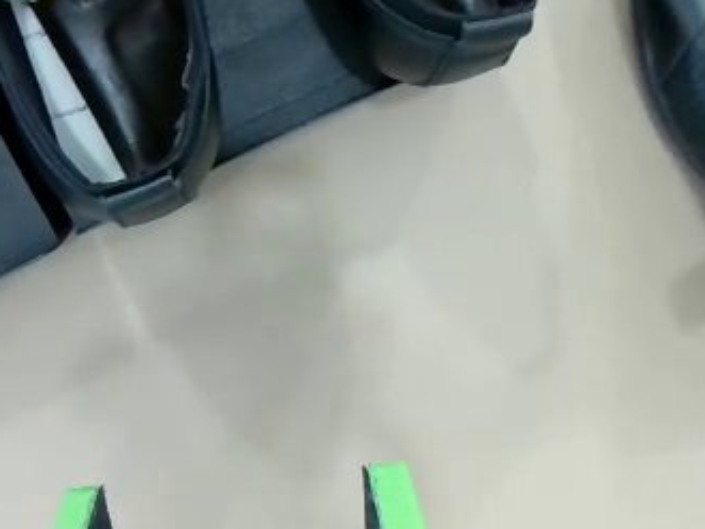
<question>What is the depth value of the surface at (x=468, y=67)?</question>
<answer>about 26.6 cm</answer>
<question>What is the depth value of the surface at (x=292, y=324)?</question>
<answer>about 38.6 cm</answer>
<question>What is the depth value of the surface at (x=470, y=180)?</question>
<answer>about 39.4 cm</answer>
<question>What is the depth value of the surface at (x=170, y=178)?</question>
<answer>about 22.6 cm</answer>
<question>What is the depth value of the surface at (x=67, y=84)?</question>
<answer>about 26.9 cm</answer>
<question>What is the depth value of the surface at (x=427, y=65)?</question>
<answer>about 26.5 cm</answer>
